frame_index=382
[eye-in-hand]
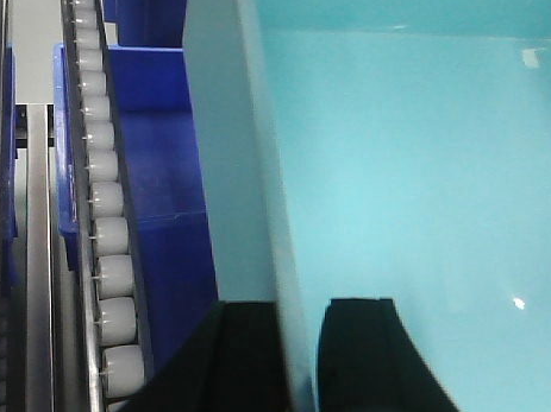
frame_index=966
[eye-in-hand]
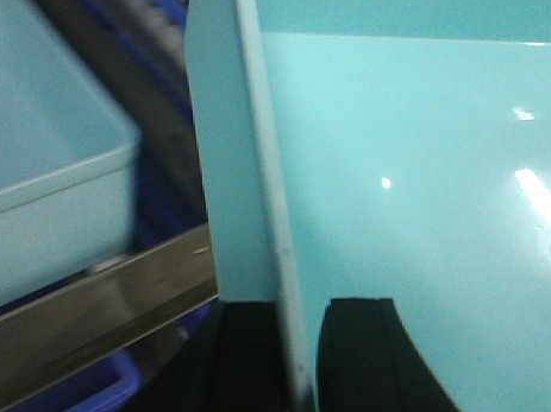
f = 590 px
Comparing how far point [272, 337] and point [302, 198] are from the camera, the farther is point [302, 198].
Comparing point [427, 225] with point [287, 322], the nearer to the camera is point [287, 322].
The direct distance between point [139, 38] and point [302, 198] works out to 15.8 inches.
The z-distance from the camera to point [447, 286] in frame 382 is 8.7 inches.
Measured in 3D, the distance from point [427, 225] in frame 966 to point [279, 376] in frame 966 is 5.8 inches.
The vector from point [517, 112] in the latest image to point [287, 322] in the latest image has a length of 7.9 inches.
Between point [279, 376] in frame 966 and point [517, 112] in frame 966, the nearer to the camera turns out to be point [279, 376] in frame 966.
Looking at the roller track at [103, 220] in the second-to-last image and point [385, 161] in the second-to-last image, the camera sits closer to point [385, 161] in the second-to-last image.
